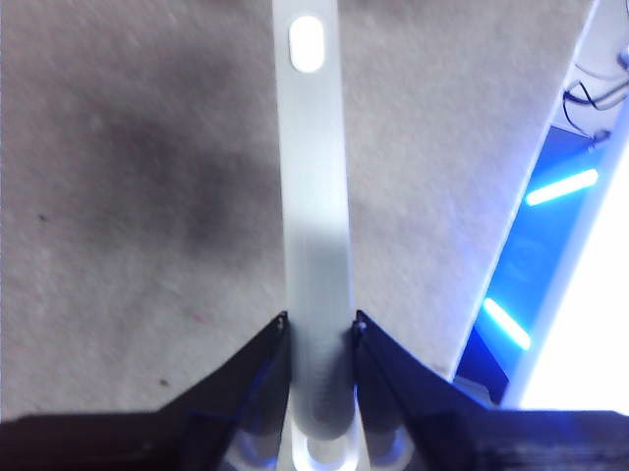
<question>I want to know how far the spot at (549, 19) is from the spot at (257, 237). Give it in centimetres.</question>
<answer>Approximately 19.7 centimetres.</answer>
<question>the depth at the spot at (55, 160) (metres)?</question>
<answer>Approximately 0.260 metres.</answer>
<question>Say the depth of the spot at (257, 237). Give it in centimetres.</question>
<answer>Approximately 25.3 centimetres.</answer>
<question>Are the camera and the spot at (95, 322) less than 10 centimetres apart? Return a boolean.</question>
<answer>False</answer>
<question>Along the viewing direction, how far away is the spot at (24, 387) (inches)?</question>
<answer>Approximately 10.4 inches.</answer>
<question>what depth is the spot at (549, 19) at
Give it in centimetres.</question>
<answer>Approximately 23.8 centimetres.</answer>
